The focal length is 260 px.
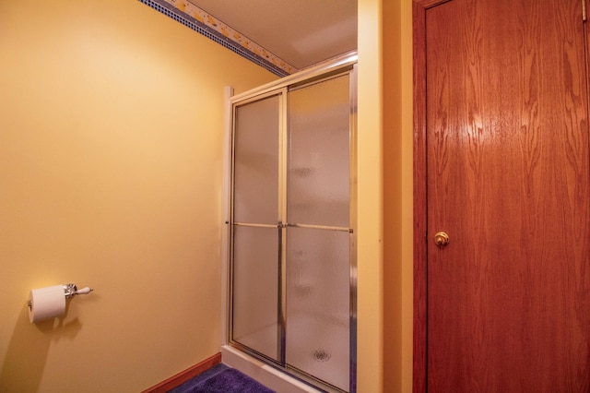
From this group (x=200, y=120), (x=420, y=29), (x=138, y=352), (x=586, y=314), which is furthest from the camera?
(x=200, y=120)

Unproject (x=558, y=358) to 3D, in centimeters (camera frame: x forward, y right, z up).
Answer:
(99, 99, -61)

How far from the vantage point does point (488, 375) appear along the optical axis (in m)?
1.11

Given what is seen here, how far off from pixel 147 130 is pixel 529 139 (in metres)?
1.97

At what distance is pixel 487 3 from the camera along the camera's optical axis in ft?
3.73

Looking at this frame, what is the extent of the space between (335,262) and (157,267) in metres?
1.14

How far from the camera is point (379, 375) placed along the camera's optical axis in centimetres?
115

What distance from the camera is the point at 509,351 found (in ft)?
3.51

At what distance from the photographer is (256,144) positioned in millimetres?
2004

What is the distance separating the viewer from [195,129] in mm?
1908

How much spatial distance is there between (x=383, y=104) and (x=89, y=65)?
157cm

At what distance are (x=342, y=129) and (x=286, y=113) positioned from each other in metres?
0.45

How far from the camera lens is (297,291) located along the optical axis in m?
1.72

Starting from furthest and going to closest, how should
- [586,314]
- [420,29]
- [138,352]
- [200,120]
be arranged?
[200,120] → [138,352] → [420,29] → [586,314]

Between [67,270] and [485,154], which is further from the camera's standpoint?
[67,270]

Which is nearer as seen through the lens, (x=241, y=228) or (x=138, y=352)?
(x=138, y=352)

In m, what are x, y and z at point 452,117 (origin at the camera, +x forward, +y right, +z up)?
(1.20, 0.72, 0.36)

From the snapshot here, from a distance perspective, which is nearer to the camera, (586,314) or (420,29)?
(586,314)

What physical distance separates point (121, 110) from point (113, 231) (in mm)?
709

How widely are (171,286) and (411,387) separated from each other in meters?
1.51

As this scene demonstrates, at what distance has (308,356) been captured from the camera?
163 centimetres

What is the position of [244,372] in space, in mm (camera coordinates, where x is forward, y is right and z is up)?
(1864, -358, -1250)

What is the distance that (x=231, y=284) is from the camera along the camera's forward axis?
204 cm
